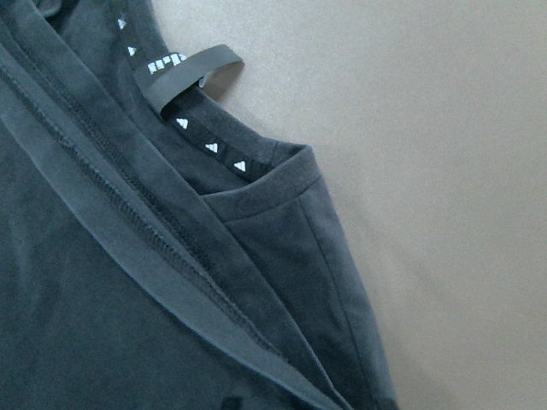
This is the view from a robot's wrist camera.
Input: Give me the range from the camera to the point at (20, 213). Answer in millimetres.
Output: 209 millimetres
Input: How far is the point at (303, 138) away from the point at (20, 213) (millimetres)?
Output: 154 millimetres
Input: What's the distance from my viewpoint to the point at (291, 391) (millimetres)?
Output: 171 millimetres
